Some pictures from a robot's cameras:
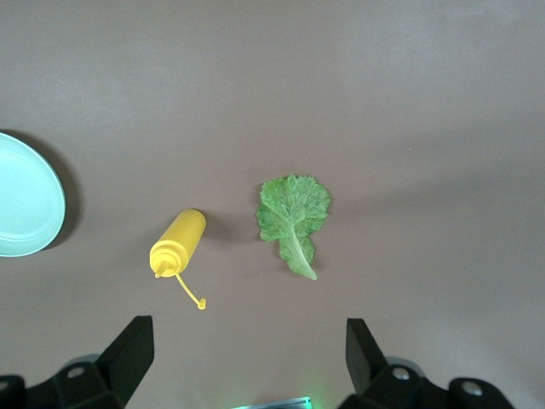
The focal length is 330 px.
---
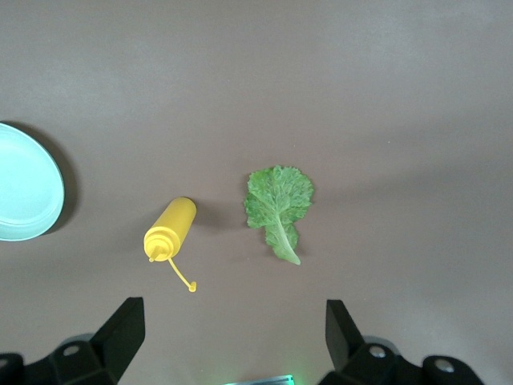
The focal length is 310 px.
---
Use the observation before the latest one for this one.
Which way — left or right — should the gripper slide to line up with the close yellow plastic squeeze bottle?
left
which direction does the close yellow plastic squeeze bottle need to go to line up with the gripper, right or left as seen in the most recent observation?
right
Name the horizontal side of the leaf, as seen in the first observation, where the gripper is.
left
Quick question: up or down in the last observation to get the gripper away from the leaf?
down
